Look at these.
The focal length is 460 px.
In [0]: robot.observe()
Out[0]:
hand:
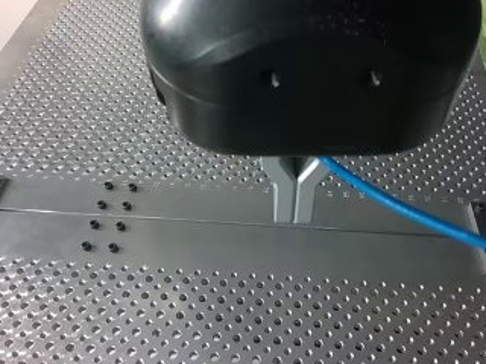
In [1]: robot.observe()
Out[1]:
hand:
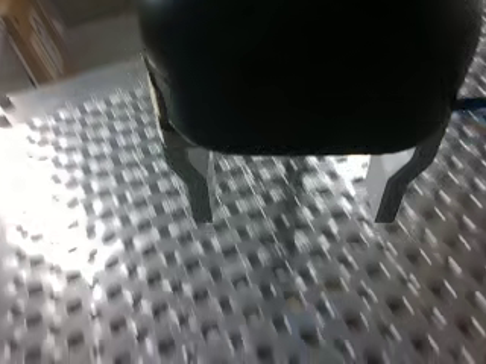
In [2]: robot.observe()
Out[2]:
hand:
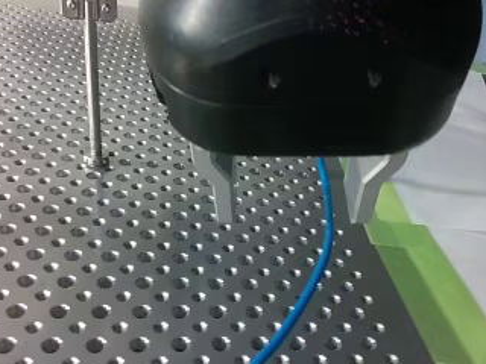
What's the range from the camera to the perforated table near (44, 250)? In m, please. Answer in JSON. {"value_m": 0.266}
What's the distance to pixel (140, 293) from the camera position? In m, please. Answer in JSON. {"value_m": 0.251}
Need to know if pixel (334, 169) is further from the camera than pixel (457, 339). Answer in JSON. {"value": true}
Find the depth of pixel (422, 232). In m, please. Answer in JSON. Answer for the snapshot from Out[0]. {"value_m": 0.531}
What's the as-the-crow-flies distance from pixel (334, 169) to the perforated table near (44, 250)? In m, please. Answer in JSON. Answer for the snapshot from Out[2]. {"value_m": 0.232}
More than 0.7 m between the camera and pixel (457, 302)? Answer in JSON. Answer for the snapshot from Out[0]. {"value": false}
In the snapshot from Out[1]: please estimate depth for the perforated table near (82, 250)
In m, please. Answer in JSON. {"value_m": 0.256}
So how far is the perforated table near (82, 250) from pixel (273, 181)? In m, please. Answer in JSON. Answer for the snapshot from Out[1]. {"value_m": 0.113}
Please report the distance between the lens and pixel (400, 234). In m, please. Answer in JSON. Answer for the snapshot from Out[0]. {"value_m": 0.531}
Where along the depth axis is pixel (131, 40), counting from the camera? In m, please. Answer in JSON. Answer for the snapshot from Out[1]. {"value_m": 2.103}
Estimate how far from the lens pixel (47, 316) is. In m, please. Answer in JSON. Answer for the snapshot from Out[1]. {"value_m": 0.228}
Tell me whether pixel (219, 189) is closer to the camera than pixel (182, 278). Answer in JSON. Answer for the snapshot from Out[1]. {"value": false}
